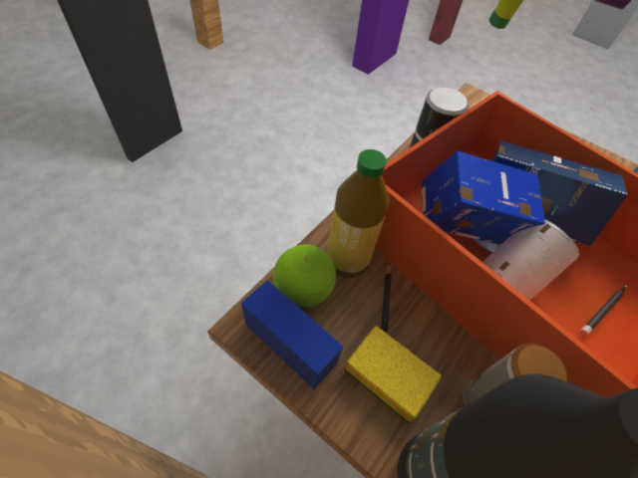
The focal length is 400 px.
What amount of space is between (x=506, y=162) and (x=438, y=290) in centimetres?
20.5

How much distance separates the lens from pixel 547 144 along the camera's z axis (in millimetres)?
622

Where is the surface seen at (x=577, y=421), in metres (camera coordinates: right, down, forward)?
(0.132, 0.093, 0.205)

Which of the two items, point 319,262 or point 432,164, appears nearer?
point 319,262

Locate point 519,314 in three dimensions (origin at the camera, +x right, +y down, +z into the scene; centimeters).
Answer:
(22.1, 8.3, 44.3)

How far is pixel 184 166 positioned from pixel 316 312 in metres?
1.295

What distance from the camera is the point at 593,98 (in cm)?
212.1

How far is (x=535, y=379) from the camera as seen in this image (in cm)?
25.4

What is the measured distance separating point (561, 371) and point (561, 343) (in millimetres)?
55

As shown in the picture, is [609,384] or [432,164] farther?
[432,164]

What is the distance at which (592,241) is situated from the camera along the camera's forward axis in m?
0.569

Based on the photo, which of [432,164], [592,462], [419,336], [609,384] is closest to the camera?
[592,462]

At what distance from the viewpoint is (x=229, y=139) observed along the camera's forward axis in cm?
174.9

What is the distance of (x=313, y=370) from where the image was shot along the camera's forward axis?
428mm

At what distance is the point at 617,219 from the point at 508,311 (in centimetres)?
29.8

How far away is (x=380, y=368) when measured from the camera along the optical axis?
0.469 meters

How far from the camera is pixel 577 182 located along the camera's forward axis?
536 mm

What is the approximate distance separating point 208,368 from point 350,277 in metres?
0.799

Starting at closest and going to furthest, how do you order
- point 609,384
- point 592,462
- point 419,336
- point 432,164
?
point 592,462 → point 609,384 → point 419,336 → point 432,164

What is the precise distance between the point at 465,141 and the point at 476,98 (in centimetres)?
20.7

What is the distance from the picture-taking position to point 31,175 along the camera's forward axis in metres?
1.559

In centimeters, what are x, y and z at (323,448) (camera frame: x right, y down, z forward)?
(1.2, 57.1, 109.3)
